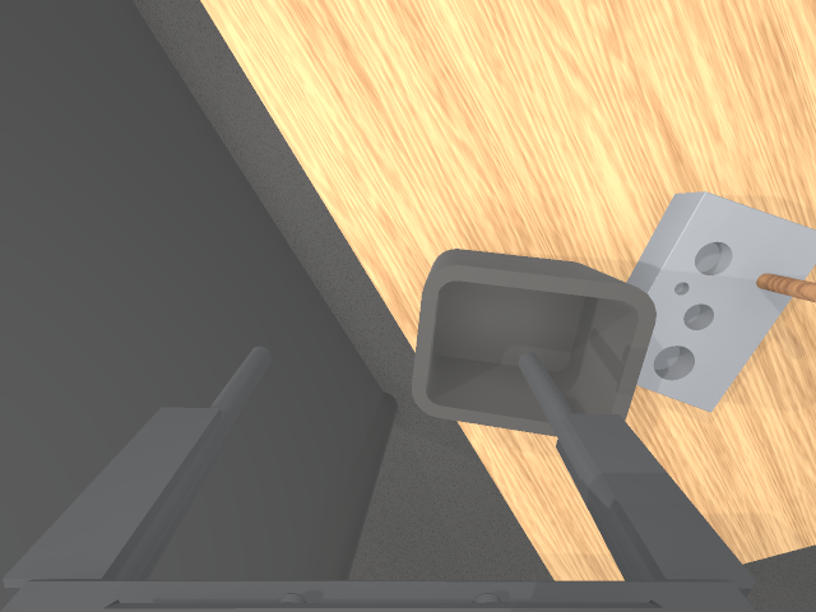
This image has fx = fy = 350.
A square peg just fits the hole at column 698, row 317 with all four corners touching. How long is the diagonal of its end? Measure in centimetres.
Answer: 1.6
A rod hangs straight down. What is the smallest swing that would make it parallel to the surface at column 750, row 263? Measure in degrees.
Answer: 90
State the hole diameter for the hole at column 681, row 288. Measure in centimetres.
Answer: 0.8
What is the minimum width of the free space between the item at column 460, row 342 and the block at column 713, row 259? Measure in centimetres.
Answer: 0.6
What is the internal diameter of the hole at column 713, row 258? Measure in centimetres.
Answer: 1.9
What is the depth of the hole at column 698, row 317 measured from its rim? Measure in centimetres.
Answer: 1.2
